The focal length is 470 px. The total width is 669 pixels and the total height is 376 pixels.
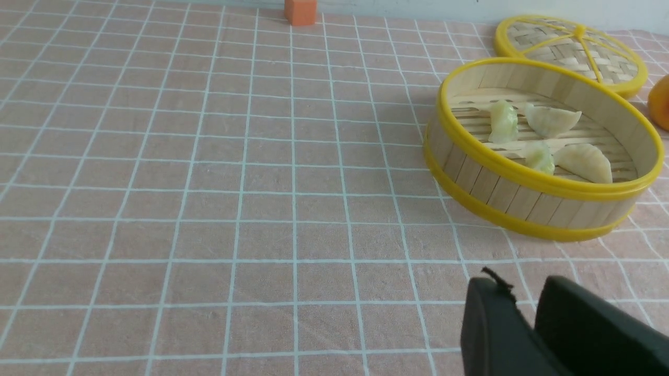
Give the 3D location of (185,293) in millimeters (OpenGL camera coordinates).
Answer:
(-113, -75, -354)

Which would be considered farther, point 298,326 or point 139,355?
point 298,326

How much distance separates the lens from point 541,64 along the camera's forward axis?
0.55m

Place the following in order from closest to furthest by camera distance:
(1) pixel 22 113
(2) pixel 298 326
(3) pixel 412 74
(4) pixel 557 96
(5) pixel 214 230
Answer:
(2) pixel 298 326
(5) pixel 214 230
(1) pixel 22 113
(4) pixel 557 96
(3) pixel 412 74

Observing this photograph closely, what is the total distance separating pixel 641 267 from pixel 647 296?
0.03 meters

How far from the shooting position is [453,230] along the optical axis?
432 mm

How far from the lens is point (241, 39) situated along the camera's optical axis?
0.64 metres

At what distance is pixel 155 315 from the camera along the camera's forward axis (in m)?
0.34

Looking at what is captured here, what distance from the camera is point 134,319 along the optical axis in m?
0.34

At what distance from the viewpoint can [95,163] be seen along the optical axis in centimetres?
44.0

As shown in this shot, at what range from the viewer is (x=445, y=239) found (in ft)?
1.39

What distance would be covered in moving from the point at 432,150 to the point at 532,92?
17.7cm

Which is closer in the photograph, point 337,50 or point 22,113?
point 22,113

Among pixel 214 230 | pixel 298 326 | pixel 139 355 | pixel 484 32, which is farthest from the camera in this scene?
pixel 484 32

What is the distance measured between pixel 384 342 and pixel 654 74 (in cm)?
65.0

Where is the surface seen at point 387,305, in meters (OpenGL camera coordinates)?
(0.039, -0.087, -0.368)

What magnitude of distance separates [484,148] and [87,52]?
0.48m

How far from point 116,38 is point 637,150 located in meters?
0.62

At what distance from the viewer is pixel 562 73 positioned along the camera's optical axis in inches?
21.41

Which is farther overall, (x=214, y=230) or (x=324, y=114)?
(x=324, y=114)

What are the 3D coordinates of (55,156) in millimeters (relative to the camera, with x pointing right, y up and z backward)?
(-261, 34, -440)

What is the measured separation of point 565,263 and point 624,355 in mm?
368

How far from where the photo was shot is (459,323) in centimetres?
36.4
